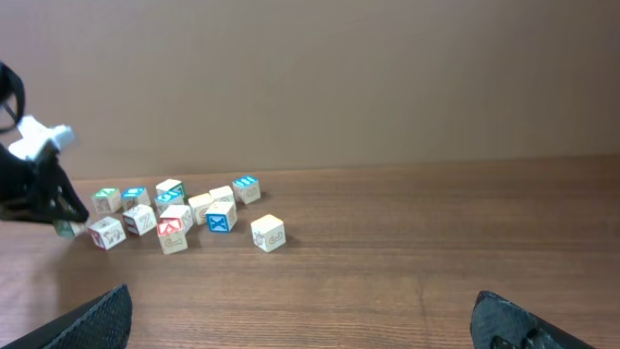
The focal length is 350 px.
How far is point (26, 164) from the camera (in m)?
0.394
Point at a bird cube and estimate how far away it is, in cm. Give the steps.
Location: (107, 233)
Edges: (101, 220), (114, 245)
Size in the image = sqrt((114 - 101)^2 + (245 - 220)^2) = 28 px
Physical size: about 3.7 cm
Distance = focal length * physical size / size in the image = 350 * 3.7 / 28 = 46.2 cm
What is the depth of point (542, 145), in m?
0.581
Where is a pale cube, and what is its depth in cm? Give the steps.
Location: (107, 196)
Edges: (93, 200), (120, 200)
Size in the image = 120 - 93 = 27 px
Physical size: about 4.1 cm
Distance = focal length * physical size / size in the image = 350 * 4.1 / 27 = 53.1 cm
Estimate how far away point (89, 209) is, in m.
0.570
